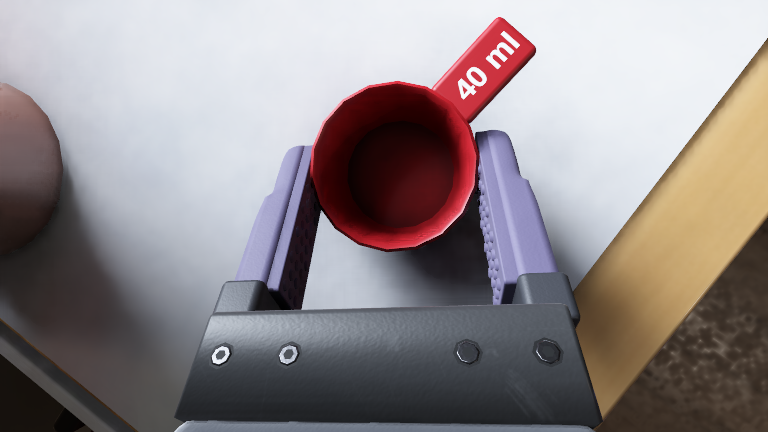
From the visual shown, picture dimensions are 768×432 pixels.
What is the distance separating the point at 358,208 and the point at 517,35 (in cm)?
7.6

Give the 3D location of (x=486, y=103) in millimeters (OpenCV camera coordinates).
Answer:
(30, -33, 112)

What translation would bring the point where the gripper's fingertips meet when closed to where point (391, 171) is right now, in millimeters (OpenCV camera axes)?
(-1, 3, 13)

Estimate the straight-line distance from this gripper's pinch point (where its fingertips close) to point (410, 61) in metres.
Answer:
0.045

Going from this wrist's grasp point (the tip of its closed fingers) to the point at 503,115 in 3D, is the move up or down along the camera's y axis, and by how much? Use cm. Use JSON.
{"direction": "up", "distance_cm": 1.8}

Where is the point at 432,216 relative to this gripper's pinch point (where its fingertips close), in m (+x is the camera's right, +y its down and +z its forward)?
(0.014, 0.020, 0.011)

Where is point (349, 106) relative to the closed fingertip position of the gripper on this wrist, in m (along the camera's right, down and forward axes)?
(-0.015, -0.014, -0.011)

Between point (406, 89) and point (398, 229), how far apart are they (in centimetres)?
5.0

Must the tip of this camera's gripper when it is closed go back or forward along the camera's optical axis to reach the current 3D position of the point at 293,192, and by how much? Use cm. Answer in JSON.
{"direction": "back", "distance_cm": 1.7}

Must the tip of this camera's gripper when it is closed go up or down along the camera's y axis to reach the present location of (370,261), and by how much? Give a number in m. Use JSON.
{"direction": "down", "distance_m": 0.038}

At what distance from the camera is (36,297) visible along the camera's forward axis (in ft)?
0.557

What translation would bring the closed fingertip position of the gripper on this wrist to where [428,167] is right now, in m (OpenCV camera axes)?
(0.012, 0.002, 0.011)

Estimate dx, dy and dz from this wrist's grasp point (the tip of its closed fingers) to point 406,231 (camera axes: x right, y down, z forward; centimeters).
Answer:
(0.4, 2.5, 0.5)

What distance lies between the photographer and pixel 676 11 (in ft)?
0.445

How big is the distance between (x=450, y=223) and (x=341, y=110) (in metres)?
0.048

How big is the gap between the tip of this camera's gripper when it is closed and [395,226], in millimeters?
27

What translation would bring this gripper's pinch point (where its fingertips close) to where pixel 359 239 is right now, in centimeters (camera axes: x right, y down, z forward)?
(-1.2, 2.7, -1.2)

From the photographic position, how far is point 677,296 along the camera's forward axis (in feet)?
0.458

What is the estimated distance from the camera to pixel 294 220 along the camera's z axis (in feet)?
0.341

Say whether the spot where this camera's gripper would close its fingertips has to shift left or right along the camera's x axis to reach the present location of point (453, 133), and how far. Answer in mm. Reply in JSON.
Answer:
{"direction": "right", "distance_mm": 19}
